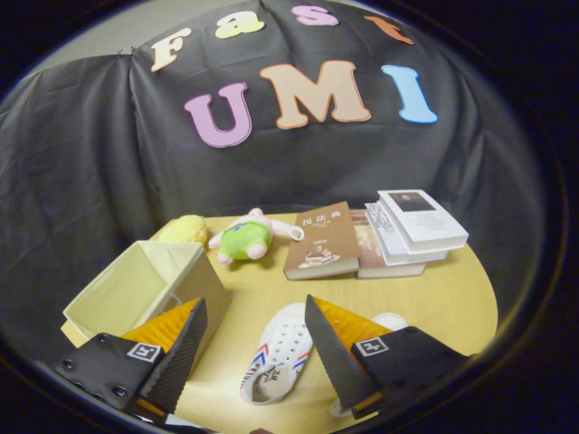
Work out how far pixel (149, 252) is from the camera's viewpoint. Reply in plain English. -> Relative to the camera, pixel (149, 252) sits at a depth of 346 millimetres.
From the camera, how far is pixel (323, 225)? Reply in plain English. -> Looking through the camera, pixel (323, 225) is about 535 millimetres away.
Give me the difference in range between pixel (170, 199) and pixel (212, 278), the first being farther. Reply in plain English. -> The depth of pixel (170, 199) exceeds that of pixel (212, 278) by 561 millimetres.
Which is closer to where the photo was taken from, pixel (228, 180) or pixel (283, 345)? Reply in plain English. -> Comparing how far pixel (228, 180) and pixel (283, 345) are from the camera, the nearer is pixel (283, 345).
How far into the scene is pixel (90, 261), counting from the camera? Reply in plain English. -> Seen from the camera, pixel (90, 261) lies at a depth of 505 millimetres.
